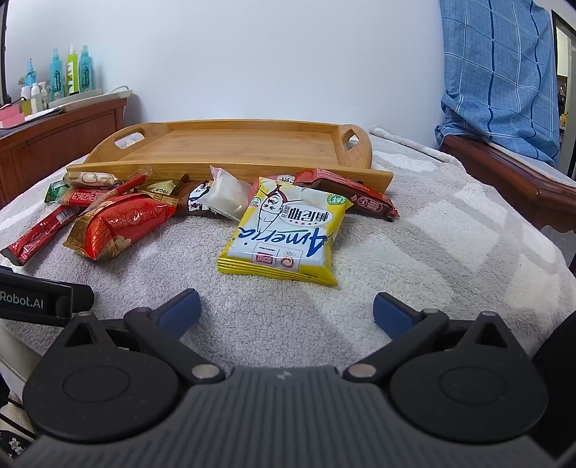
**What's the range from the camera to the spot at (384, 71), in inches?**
It's about 24.4 inches away.

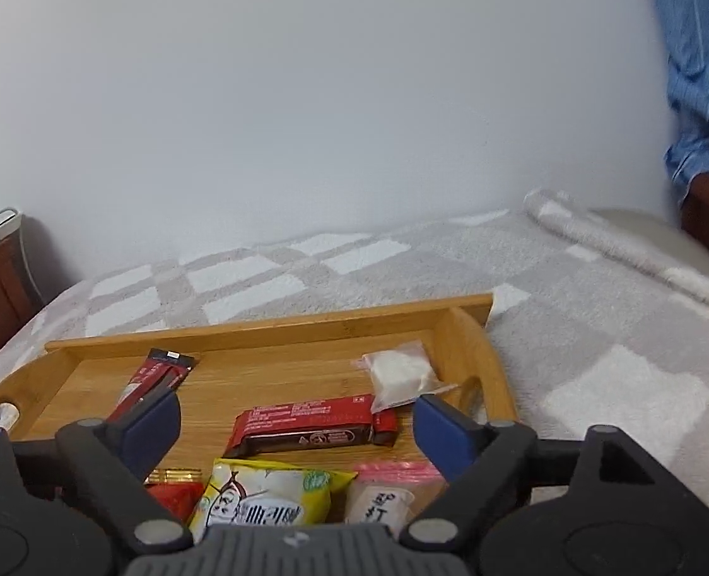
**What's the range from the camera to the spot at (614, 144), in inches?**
It's about 20.3 inches away.

